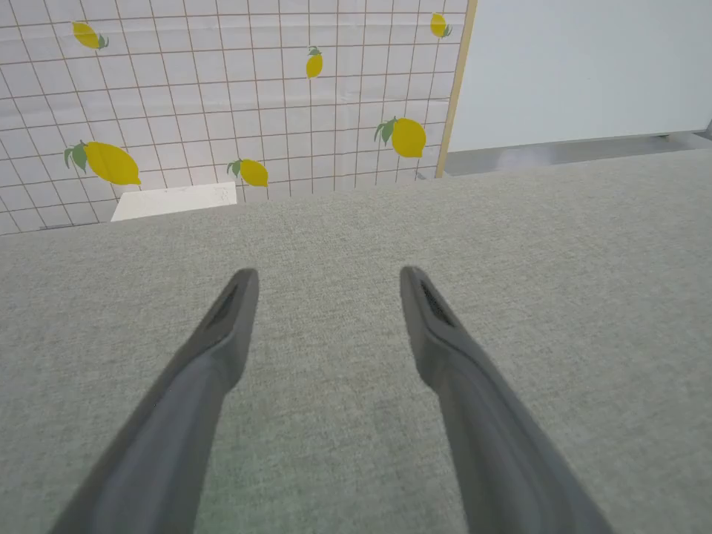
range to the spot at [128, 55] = 52.9 centimeters
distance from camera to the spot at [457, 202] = 24.8 centimeters
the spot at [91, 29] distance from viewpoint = 49.1 centimeters
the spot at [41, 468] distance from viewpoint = 10.0 centimeters
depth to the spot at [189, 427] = 6.4 centimeters
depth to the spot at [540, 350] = 14.8 centimeters
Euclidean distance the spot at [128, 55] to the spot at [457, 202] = 59.8 centimeters
